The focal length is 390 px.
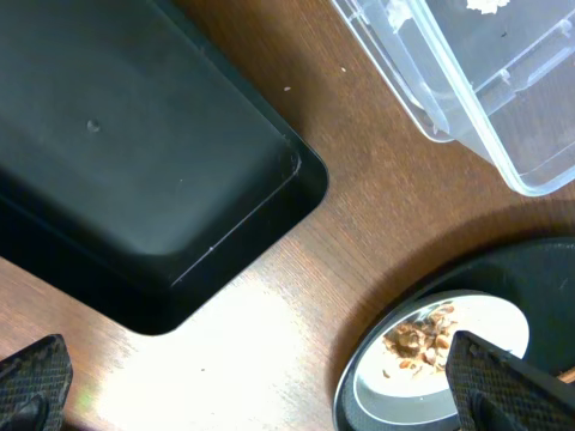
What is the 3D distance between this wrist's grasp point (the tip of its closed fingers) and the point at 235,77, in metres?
0.195

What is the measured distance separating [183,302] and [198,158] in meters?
0.114

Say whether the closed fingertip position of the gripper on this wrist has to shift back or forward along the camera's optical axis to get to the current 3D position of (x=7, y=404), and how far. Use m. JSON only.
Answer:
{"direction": "back", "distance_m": 0.026}

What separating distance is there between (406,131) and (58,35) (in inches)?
9.36

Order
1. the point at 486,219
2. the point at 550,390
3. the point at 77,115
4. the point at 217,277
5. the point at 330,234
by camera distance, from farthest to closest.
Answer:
the point at 486,219, the point at 330,234, the point at 217,277, the point at 77,115, the point at 550,390

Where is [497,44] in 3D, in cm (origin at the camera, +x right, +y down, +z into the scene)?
(14.2, -11.6, 27.2)

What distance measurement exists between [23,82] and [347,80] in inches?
8.05

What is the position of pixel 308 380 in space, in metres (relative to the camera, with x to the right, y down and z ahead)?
(0.021, 0.173, 0.409)

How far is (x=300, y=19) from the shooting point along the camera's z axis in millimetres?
242

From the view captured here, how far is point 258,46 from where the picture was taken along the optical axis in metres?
0.244

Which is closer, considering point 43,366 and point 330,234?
point 43,366

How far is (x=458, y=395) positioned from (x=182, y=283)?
0.824ft

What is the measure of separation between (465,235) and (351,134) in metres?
0.152

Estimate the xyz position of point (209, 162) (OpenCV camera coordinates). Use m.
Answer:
(-0.056, -0.038, 0.272)

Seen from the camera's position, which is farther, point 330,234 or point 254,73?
point 330,234

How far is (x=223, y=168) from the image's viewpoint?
276 millimetres

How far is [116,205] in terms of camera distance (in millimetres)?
273

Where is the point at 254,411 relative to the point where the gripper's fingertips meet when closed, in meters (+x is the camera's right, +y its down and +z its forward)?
(-0.029, 0.178, 0.322)

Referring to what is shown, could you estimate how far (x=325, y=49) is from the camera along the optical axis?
0.832ft

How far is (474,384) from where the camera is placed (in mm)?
87

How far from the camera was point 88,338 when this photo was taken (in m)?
0.325

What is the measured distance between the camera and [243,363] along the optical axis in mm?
378

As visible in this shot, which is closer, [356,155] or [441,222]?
[356,155]

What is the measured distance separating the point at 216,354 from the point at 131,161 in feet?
0.669

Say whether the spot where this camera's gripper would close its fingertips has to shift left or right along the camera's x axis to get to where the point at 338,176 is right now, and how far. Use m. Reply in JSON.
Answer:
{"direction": "right", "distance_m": 0.045}

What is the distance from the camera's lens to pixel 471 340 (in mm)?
89

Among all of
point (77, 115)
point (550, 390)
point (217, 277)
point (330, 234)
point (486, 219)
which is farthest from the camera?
point (486, 219)
